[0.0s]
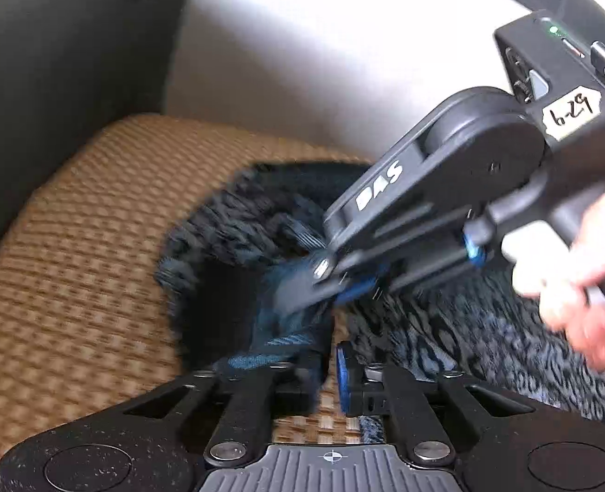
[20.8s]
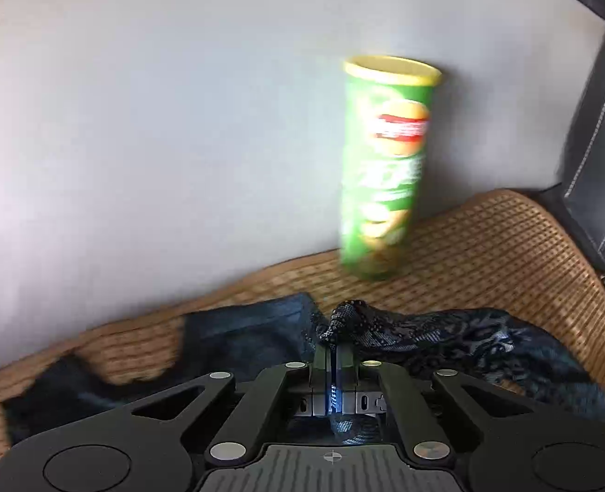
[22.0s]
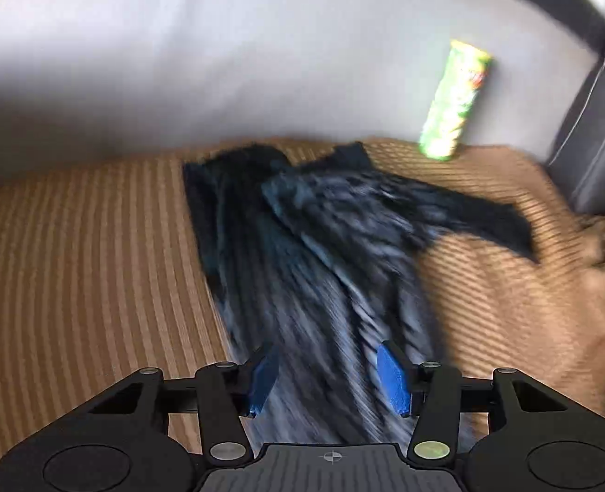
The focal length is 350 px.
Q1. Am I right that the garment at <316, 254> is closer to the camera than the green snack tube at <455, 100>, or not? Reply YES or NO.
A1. YES

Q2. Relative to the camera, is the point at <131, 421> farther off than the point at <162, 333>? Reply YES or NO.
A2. NO

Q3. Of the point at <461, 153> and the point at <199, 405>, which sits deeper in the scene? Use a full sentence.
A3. Between the point at <461, 153> and the point at <199, 405>, the one lying at greater depth is the point at <461, 153>.

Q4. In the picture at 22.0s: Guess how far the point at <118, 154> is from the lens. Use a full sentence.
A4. From the lens, the point at <118, 154> is about 396 mm away.

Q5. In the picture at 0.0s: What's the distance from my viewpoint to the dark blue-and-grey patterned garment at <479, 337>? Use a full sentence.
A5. The photo places the dark blue-and-grey patterned garment at <479, 337> at a depth of 280 mm.

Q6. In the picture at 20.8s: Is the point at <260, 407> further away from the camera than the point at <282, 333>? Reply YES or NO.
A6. NO

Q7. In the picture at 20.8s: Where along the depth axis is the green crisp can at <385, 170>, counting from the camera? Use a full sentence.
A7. The depth of the green crisp can at <385, 170> is 267 mm.

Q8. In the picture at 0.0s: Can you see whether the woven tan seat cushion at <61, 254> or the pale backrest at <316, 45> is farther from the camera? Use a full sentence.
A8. For the woven tan seat cushion at <61, 254> versus the pale backrest at <316, 45>, the deeper object is the pale backrest.

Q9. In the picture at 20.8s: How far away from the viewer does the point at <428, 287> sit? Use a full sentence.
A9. The estimated depth of the point at <428, 287> from the camera is 334 mm.

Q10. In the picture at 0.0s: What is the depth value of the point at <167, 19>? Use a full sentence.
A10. From the lens, the point at <167, 19> is about 361 mm away.

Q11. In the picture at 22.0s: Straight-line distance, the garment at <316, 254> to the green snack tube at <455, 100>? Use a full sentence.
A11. The vector from the garment at <316, 254> to the green snack tube at <455, 100> has a length of 358 mm.

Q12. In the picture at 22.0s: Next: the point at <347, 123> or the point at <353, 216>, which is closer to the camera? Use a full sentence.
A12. Comparing the point at <347, 123> and the point at <353, 216>, the smaller distance from the camera belongs to the point at <353, 216>.

